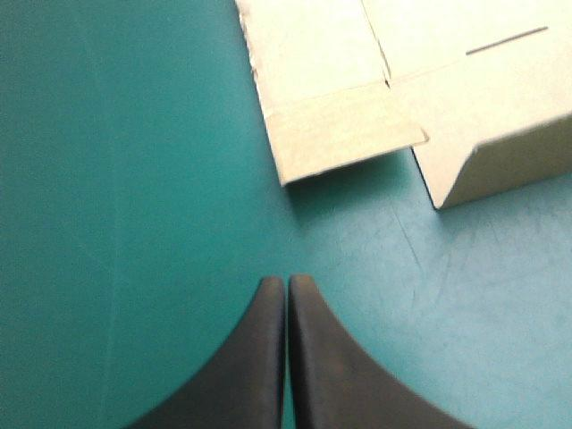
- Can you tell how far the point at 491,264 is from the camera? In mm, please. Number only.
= 282
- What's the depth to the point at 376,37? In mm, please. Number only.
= 347
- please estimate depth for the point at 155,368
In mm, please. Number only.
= 302
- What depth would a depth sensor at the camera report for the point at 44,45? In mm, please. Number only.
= 411
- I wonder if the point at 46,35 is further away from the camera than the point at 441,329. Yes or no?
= Yes.
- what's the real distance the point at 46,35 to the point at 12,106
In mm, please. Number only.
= 75
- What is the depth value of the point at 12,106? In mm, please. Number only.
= 396
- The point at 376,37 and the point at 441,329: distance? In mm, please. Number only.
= 219
